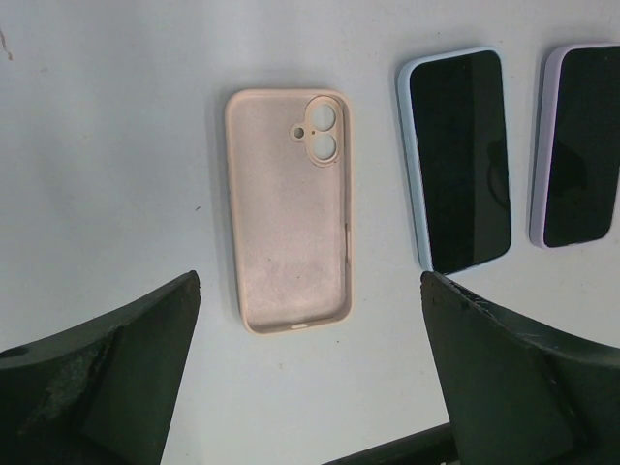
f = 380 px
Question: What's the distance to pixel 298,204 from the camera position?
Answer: 24.3 centimeters

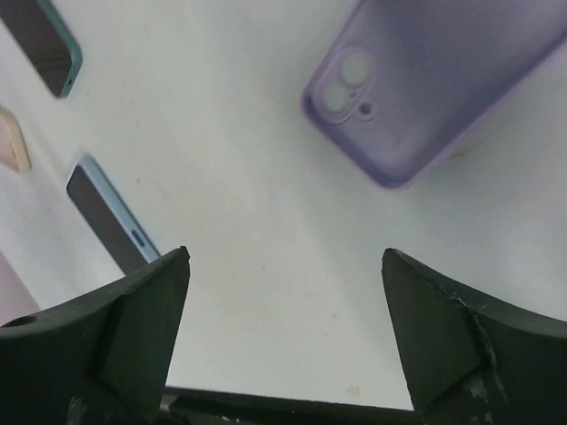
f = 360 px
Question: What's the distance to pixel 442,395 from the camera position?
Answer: 9.1 centimeters

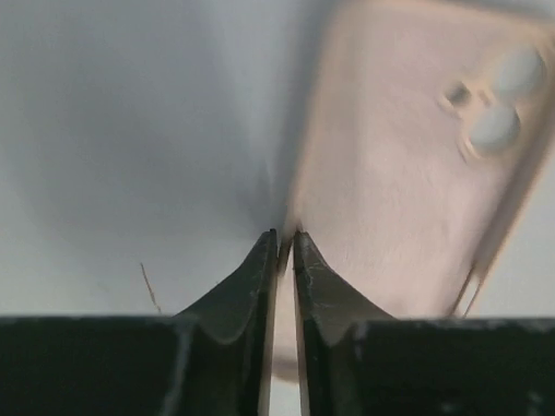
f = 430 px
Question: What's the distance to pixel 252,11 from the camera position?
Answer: 11.7 centimeters

